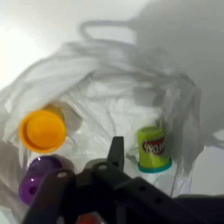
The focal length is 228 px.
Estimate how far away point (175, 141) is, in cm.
31.6
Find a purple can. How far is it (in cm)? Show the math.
Position in the image: (36, 174)
Endpoints: (19, 197), (54, 156)
Size in the image = sqrt((54 - 19)^2 + (197 - 156)^2) = 54 px
Actual size: about 6.6 cm
Depth = focal length * actual size / size in the image = 228 * 6.6 / 54 = 27.9 cm
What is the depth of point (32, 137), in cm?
26.1
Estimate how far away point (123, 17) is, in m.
0.29
